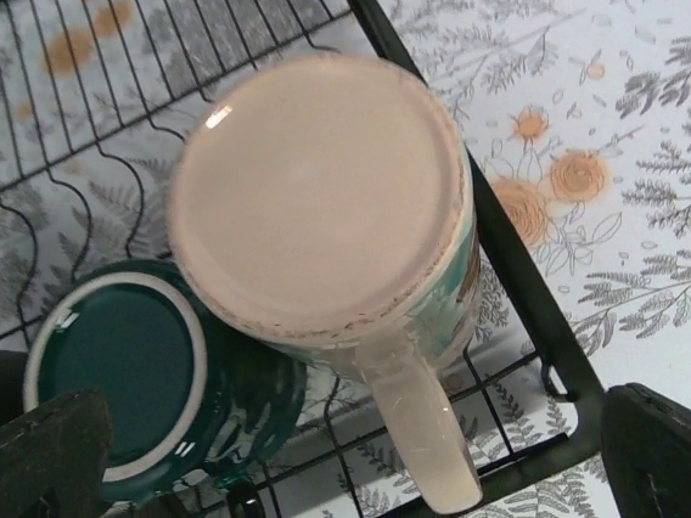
the beige cup relative offset (hand frame) (centimeters): left: 0.7, up: 2.3, forward: 3.8
claw tip to the green mug distance (centimeters): 9.0
